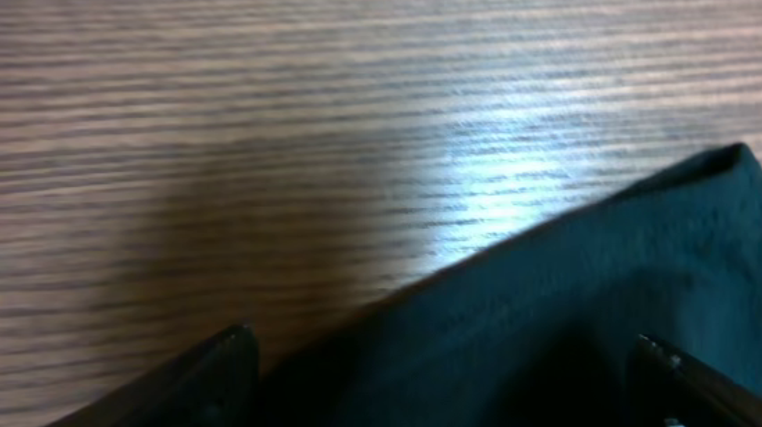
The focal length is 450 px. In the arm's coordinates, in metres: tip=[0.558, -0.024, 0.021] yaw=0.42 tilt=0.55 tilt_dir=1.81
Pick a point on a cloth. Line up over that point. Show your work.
Cloth: pixel (486, 358)
Going straight down, the gripper lands at: (432, 326)
Error right in the picture ~ 0.015 m
Error up in the picture ~ -0.009 m
Picture right, in the arm's axes = (cos(yaw), sin(yaw)) = (cos(0.42), sin(0.42)) = (0.913, 0.408)
Picture up, in the arm's axes = (-sin(yaw), cos(yaw)) = (-0.408, 0.913)
Move = error right * picture right + error up * picture up = 0.015 * (0.913, 0.408) + (-0.009) * (-0.408, 0.913) = (0.017, -0.002) m
Target = tip + move = (0.558, -0.024) + (0.017, -0.002) = (0.575, -0.026) m
Distance to move = sqrt(0.017**2 + (-0.002)**2) = 0.017 m
Lined up before moving (within 0.02 m)? 0.017 < 0.02, so yes
